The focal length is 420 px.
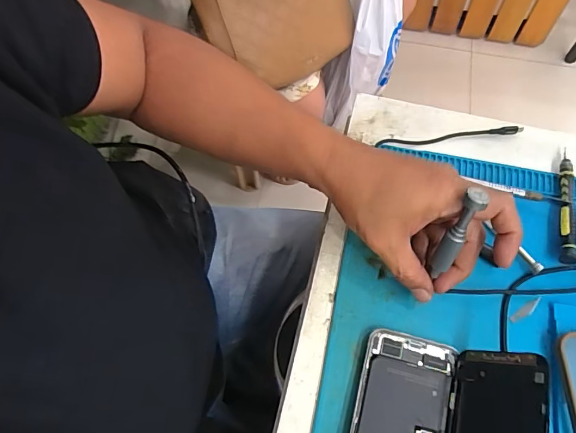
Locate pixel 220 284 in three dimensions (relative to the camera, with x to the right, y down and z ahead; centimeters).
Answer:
(-8.4, 8.7, 55.5)

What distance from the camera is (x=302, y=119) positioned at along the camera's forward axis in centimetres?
35.3

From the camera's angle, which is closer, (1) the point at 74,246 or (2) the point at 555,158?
(1) the point at 74,246

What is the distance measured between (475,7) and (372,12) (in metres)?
0.93

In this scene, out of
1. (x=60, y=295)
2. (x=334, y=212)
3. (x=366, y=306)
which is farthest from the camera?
(x=334, y=212)

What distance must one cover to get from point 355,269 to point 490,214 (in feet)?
0.42

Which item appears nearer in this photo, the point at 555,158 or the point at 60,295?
the point at 60,295

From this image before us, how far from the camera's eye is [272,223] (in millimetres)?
601

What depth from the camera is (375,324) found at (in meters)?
0.35

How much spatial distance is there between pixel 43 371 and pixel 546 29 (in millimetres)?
1705

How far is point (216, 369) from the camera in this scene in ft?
1.61

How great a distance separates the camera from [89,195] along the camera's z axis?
0.995ft

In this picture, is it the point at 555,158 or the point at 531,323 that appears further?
the point at 555,158

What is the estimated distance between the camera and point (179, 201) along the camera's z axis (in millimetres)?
531

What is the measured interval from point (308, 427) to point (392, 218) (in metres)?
0.17

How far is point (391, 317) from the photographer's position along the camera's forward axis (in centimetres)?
35.3

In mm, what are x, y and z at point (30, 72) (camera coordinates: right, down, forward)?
(-146, -83, 259)

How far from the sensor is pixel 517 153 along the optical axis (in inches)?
16.22

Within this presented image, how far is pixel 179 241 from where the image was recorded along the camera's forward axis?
1.532 ft

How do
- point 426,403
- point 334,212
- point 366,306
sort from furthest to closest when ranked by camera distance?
point 334,212, point 366,306, point 426,403

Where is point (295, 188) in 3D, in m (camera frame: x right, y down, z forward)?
(0.028, -0.081, 1.245)

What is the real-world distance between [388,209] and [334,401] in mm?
157

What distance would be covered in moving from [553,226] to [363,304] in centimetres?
19.6
